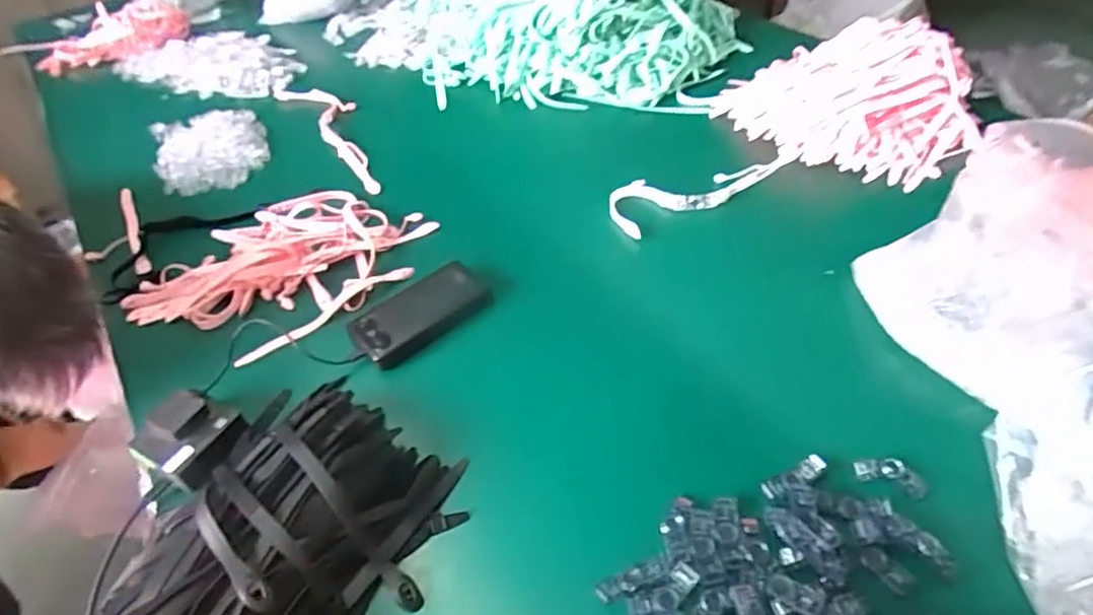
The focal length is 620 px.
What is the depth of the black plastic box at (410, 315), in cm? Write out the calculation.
Opposite edges: (361, 352), (476, 275)
Physical size ≈ 15.5 cm
Apparent size = √((476 - 361)² + (352 - 275)²) = 138 px
Depth = focal length · physical size / apparent size = 620 · 15.5 / 138 = 69.6 cm
